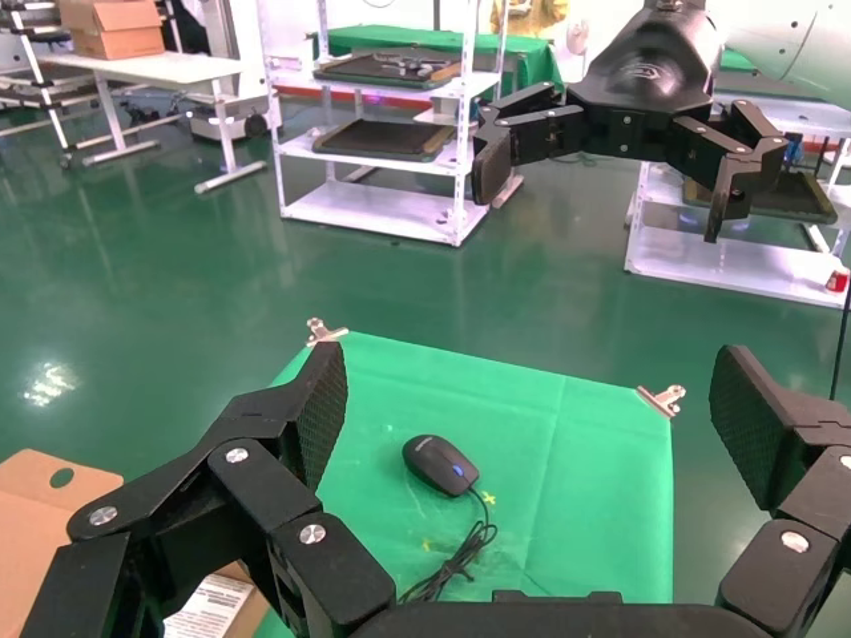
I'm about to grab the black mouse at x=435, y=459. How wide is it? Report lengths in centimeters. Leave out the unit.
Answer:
4.8
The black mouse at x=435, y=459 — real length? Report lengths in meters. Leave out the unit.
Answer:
0.079
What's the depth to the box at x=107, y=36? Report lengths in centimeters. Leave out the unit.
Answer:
268.0
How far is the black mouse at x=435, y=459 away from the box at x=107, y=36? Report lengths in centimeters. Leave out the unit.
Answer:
310.4
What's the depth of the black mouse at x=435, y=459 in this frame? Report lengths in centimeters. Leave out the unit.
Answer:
60.7
